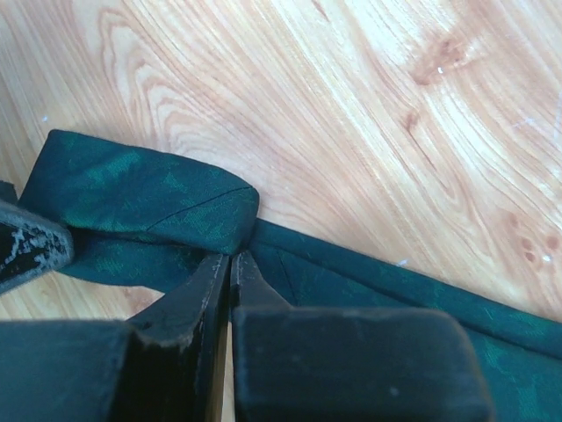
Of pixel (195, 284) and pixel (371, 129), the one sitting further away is pixel (371, 129).
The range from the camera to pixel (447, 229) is 168 mm.
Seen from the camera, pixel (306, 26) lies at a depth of 169 mm.
